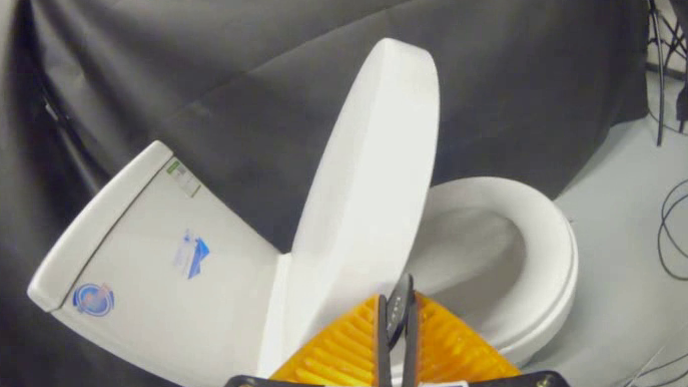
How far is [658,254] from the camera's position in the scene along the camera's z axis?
0.512 meters

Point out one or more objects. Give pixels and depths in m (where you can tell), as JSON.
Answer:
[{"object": "seat ring", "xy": [535, 253]}, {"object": "thin stand pole", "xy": [662, 70], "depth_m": 0.614}, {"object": "tank", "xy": [146, 273], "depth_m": 0.341}, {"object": "pale floor", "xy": [617, 203], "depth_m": 0.695}]

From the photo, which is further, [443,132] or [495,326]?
[443,132]

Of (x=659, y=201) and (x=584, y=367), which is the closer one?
(x=584, y=367)

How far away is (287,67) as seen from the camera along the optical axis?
0.642 m

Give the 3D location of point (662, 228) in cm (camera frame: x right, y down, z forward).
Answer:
(81.4, 12.5, 54.9)

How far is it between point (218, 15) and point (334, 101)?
1.143 feet

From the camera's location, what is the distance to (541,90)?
0.638 metres

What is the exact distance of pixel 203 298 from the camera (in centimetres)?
40.2

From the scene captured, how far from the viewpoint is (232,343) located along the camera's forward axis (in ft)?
1.311

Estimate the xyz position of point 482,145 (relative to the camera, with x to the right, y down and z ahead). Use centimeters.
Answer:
(32.9, -13.0, 73.0)

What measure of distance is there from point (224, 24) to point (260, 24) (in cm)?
8.4

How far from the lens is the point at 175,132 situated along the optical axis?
725 mm

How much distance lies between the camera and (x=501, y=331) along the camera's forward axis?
288 millimetres

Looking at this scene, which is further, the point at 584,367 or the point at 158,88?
the point at 158,88

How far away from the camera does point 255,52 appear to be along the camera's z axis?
2.041 feet

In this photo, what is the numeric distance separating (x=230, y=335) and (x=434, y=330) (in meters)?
0.395

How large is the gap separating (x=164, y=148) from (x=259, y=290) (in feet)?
1.003
